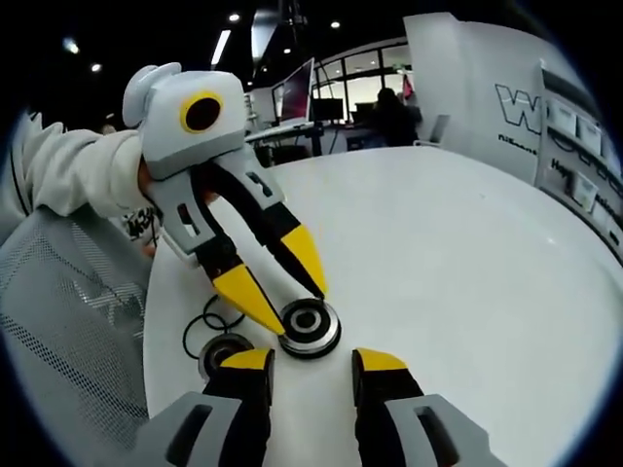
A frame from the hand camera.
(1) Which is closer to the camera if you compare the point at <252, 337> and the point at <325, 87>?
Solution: the point at <252, 337>
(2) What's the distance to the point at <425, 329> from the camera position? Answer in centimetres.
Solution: 13 cm
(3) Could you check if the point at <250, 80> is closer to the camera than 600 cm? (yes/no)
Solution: yes
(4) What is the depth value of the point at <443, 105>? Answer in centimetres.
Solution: 136 cm
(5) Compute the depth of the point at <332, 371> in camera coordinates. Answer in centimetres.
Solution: 11 cm
